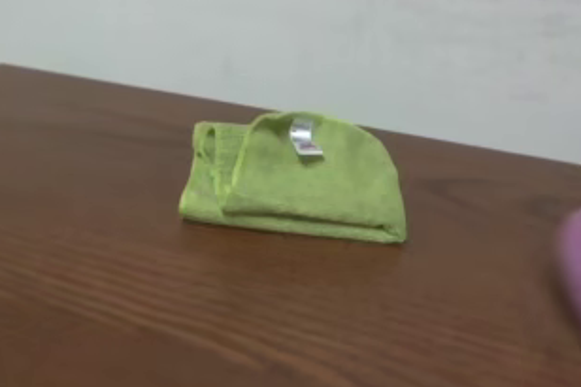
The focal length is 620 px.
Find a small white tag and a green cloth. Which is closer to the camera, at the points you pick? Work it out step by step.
Small white tag: pixel (300, 127), depth ≈ 50.0 cm
Green cloth: pixel (263, 189), depth ≈ 45.5 cm
Depths: 45.5 < 50.0
Closer: green cloth
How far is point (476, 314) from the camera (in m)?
0.39
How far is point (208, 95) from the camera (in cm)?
71.5
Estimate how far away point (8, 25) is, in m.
0.76
